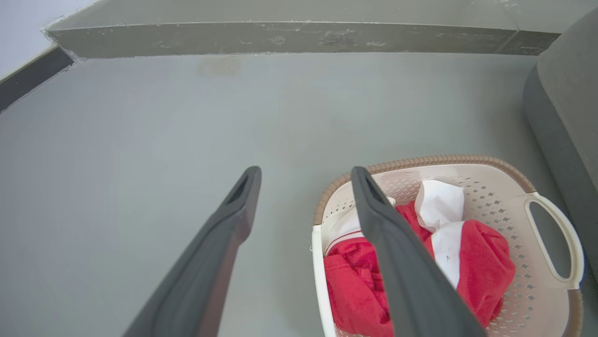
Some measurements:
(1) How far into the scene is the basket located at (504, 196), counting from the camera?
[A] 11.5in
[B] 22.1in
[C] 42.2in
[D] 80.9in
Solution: A
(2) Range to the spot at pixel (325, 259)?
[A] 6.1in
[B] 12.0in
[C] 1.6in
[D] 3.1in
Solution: B
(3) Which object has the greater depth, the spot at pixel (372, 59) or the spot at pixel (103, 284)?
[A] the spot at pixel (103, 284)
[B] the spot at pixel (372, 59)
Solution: B
